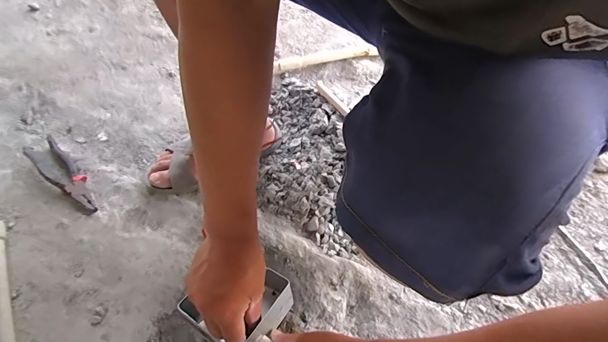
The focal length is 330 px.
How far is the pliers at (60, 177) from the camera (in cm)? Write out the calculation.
Edges: (28, 147), (91, 213)
Actual size across the line of sight ≈ 16.9 cm
Size in pixels = √((91 - 28)² + (213 - 147)²) = 91 px
Depth = focal length · actual size / size in pixels = 330 · 16.9 / 91 = 61.3 cm
